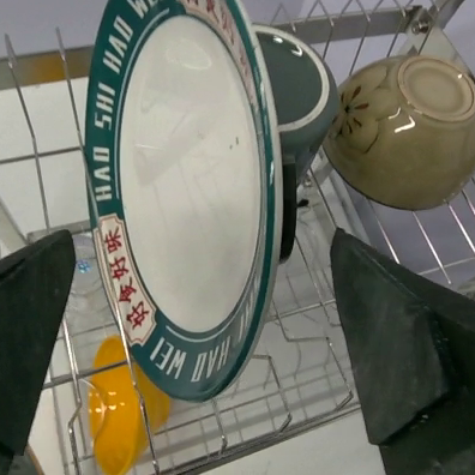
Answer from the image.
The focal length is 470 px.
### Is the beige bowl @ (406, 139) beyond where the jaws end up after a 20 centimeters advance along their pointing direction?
no

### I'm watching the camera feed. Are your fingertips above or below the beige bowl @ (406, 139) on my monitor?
below

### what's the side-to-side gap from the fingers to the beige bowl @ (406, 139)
11.8 centimeters to the right

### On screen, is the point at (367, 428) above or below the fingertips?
below

